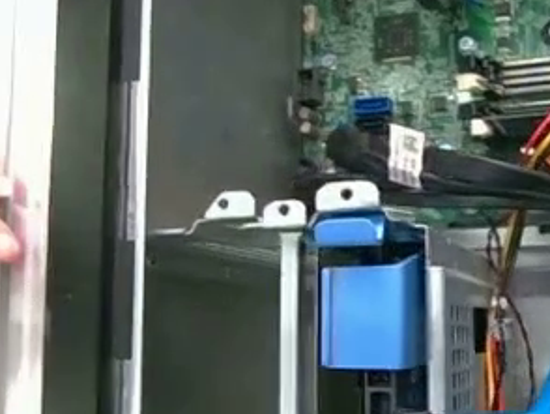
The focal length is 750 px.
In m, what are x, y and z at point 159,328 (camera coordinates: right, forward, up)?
(-0.036, 0.245, -0.039)

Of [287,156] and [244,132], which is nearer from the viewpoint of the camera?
[244,132]

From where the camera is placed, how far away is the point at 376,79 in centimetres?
34.6

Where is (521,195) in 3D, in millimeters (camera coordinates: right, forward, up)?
(83, 244, 4)

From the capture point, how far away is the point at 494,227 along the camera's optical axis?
0.262 metres

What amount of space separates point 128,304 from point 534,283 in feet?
0.617

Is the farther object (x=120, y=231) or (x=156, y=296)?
(x=156, y=296)

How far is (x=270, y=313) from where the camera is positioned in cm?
32.9

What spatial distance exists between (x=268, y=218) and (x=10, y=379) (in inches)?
11.73

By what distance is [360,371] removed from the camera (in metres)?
0.188

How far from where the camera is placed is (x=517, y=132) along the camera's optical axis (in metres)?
0.299

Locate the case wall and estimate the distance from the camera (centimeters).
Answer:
[96, 266], 20.3 centimeters

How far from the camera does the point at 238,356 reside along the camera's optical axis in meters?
0.296

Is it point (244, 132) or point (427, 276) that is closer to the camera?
point (427, 276)

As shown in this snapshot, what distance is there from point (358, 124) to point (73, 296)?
17.3 centimetres

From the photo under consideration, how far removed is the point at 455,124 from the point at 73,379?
19.9 centimetres

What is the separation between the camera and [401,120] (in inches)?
13.25

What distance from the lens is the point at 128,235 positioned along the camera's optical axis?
8.18 inches
